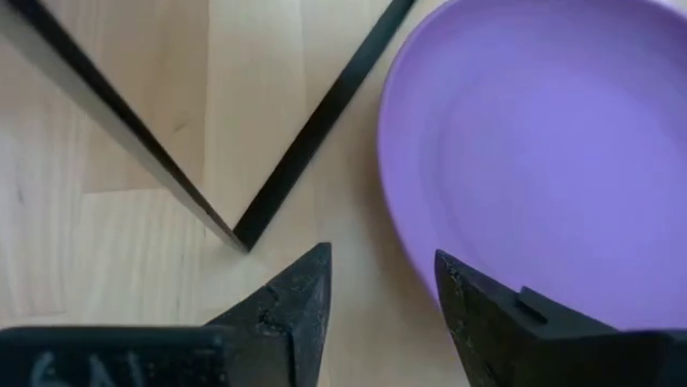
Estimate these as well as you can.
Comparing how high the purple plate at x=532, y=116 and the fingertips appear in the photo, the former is higher.
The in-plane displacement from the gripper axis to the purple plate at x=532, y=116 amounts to 3.1 in right and 1.3 in up.
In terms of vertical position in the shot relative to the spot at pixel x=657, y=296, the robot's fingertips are further up.
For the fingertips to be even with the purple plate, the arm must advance 2.9 in.
